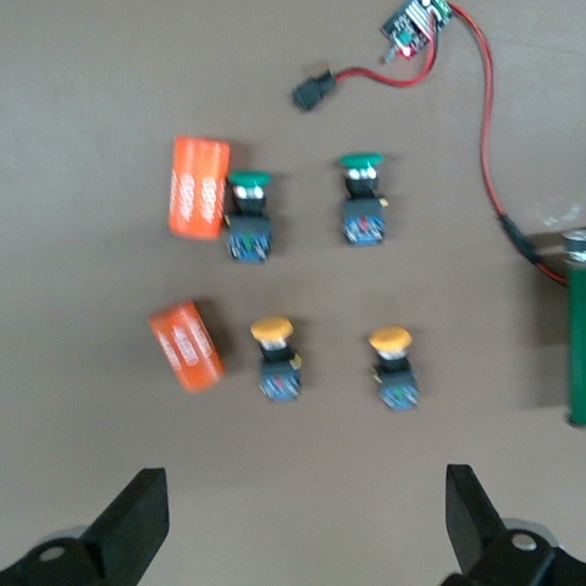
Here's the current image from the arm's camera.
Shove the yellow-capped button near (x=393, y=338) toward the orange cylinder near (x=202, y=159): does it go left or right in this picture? left
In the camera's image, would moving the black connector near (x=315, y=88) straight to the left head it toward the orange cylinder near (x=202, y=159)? yes
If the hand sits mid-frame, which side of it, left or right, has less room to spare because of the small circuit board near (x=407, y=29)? right
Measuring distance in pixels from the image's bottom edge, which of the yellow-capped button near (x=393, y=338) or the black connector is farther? the black connector
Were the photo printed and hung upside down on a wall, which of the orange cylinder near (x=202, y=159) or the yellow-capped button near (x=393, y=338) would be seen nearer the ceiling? the yellow-capped button
